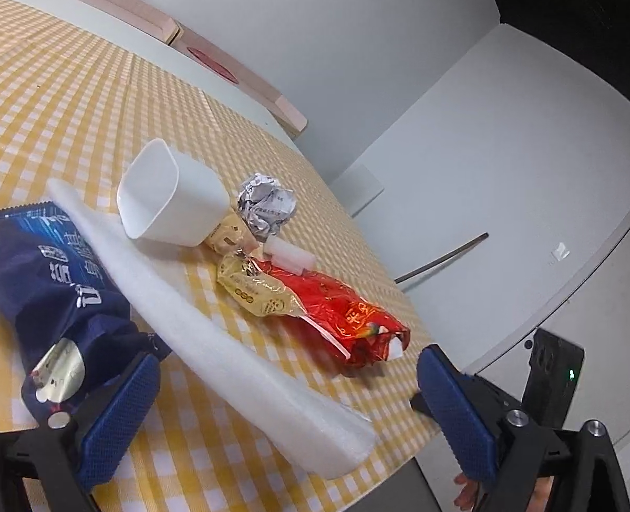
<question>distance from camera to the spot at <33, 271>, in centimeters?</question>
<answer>9.1 cm</answer>
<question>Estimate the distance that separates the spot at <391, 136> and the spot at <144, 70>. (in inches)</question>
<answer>82.9 in</answer>
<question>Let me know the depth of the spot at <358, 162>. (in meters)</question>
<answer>2.453 m</answer>
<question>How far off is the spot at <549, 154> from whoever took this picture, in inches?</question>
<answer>61.2 in</answer>
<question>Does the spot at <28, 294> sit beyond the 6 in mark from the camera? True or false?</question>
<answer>false</answer>
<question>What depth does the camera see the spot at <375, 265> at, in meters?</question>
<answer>0.705 m</answer>
